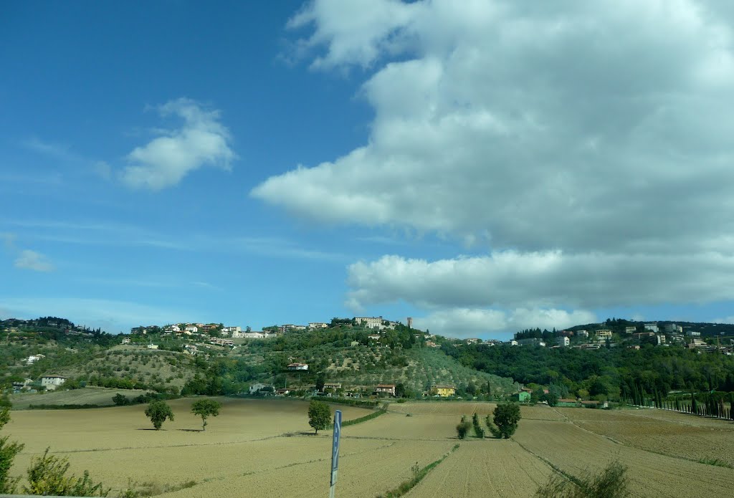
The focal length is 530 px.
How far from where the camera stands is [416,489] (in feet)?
106

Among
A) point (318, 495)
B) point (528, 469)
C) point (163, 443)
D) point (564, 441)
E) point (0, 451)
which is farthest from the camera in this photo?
point (564, 441)

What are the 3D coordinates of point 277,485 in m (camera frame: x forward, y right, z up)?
(34.16, -5.76, -15.16)

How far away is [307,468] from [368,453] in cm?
1321

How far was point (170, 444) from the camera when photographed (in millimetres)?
61031

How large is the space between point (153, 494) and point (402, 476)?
16473 mm

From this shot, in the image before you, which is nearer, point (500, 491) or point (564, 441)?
point (500, 491)

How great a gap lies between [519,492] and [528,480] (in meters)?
6.14

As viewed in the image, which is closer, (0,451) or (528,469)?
(0,451)

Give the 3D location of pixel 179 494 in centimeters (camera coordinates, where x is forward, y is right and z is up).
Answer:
(3088, -1086, -1420)

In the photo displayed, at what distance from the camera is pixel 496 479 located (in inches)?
1451

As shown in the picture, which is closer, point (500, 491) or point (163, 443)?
point (500, 491)

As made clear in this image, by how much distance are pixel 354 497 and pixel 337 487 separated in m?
4.35

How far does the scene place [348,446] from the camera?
62875 mm

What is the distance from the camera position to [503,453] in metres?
56.2

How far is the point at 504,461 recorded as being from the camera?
48312 mm

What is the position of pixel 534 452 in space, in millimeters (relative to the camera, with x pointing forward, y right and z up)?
(58375, 18331, -22295)

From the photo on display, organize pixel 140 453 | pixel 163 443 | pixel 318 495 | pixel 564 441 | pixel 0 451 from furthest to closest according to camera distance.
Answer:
pixel 564 441, pixel 163 443, pixel 140 453, pixel 318 495, pixel 0 451

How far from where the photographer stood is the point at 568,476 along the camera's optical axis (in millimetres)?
32750

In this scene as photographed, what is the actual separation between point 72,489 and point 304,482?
20.8 metres

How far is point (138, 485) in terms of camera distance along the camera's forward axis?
3284 centimetres

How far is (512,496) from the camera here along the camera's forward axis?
29.5 meters

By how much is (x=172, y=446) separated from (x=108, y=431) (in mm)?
23402
